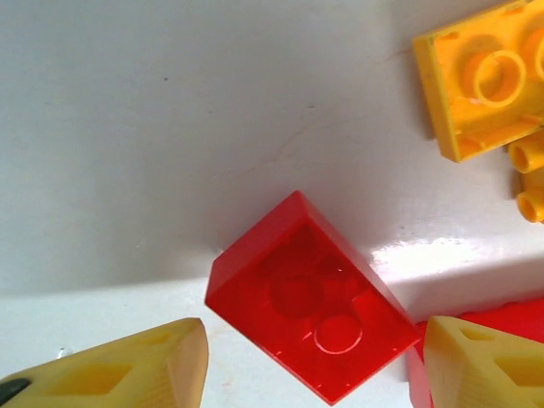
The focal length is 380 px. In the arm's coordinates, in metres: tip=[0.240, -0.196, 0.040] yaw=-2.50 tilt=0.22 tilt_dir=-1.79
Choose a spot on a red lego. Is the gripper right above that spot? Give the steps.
Red lego: pixel (294, 288)
Spot straight below the gripper: (315, 337)
Error right in the picture ≈ -0.004 m
Error up in the picture ≈ 0.014 m
Picture right, in the arm's axes = (cos(yaw), sin(yaw)) = (cos(-2.50), sin(-2.50)) = (-0.801, -0.598)
Picture up, in the arm's axes = (-sin(yaw), cos(yaw)) = (0.598, -0.801)
Move = error right × picture right + error up × picture up = -0.004 × (-0.801, -0.598) + 0.014 × (0.598, -0.801) = (0.012, -0.009) m
Goal = tip + move = (0.240, -0.196) + (0.012, -0.009) = (0.252, -0.205) m
Length of the move = √(0.012² + (-0.009)²) = 0.015 m
Lined up (within 0.02 m)? 0.015 < 0.02, so yes
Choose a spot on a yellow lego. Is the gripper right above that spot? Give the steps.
Yellow lego: pixel (506, 71)
Spot straight below the gripper: (315, 337)
Error right in the picture ≈ 0.050 m
Error up in the picture ≈ 0.062 m
Picture right, in the arm's axes = (cos(yaw), sin(yaw)) = (cos(-2.50), sin(-2.50)) = (-0.801, -0.598)
Picture up, in the arm's axes = (-sin(yaw), cos(yaw)) = (0.598, -0.801)
Move = error right × picture right + error up × picture up = 0.050 × (-0.801, -0.598) + 0.062 × (0.598, -0.801) = (-0.003, -0.080) m
Goal = tip + move = (0.240, -0.196) + (-0.003, -0.080) = (0.237, -0.276) m
Length of the move = √((-0.003)² + (-0.080)²) = 0.080 m
Lined up (within 0.02 m)? 0.080 ≥ 0.02, so no
